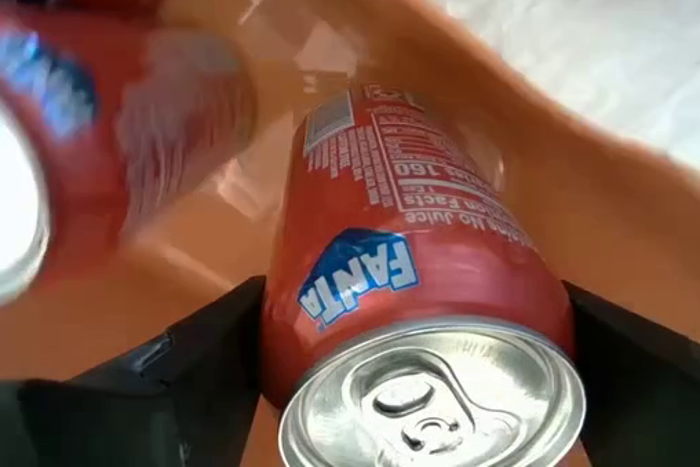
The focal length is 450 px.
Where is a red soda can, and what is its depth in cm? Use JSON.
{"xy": [419, 371], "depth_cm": 7.4}
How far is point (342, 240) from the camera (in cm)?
8.1
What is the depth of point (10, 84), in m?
0.079
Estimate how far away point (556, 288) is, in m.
0.082
